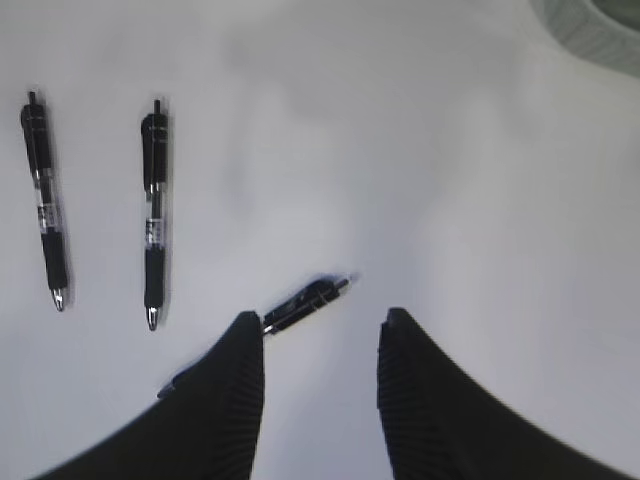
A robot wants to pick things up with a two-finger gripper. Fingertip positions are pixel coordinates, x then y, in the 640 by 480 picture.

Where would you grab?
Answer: [[124, 221], [194, 212]]

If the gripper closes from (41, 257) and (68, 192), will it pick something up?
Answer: No

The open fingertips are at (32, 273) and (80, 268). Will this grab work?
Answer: No

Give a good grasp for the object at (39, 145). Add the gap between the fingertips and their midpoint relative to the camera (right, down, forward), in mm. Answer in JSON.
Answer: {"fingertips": [[29, 205], [72, 200]], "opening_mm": 33, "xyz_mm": [-180, -12, 328]}

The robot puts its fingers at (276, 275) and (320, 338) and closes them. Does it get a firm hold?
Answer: Yes

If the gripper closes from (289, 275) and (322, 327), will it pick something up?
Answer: Yes

